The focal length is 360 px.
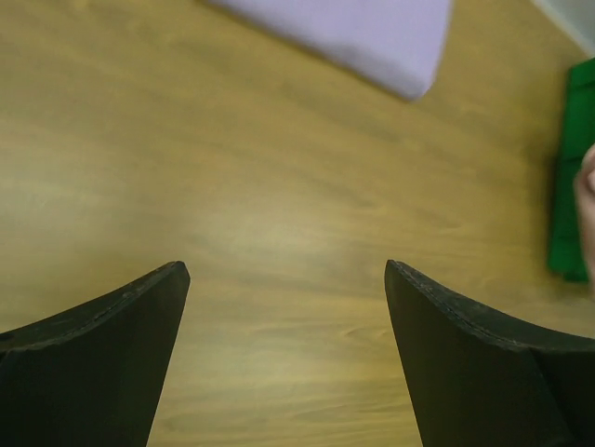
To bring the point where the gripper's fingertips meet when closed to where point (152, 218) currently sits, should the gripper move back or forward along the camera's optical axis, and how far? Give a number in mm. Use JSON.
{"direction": "forward", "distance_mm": 117}

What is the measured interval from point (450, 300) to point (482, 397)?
0.095 ft

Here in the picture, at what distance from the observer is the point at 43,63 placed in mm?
236

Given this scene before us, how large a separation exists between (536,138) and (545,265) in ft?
0.629

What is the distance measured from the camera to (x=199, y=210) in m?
0.284

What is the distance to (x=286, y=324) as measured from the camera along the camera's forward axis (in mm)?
320

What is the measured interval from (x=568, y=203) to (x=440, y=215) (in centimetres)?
25.5

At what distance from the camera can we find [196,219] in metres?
0.283

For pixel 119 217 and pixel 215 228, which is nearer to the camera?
pixel 119 217

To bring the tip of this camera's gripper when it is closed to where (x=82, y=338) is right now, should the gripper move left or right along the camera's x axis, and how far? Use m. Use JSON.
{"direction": "left", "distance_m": 0.042}

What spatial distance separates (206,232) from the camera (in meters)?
0.287

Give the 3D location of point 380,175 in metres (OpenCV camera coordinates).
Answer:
(0.084, -0.056, 0.381)

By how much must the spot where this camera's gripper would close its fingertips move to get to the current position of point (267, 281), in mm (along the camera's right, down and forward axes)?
(-22, 29, 162)

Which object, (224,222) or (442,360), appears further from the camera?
(224,222)

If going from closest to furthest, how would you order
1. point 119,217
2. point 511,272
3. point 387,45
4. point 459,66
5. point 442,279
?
1. point 119,217
2. point 387,45
3. point 442,279
4. point 459,66
5. point 511,272

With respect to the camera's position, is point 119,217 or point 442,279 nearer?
point 119,217

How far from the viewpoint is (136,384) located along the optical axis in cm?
10.6

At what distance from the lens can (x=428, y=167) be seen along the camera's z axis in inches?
16.45

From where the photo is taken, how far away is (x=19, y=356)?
0.203 ft

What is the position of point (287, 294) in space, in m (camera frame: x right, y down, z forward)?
(-0.011, 0.058, 0.321)

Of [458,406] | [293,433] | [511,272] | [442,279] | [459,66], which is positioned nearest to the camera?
[458,406]

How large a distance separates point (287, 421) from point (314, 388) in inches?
1.42

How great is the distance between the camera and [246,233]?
30.4 cm

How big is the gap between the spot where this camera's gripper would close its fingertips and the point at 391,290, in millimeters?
43

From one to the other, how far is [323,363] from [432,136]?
0.282 m

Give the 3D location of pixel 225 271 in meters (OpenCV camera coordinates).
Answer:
(-0.060, 0.034, 0.294)

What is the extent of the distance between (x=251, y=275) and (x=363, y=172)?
156 mm
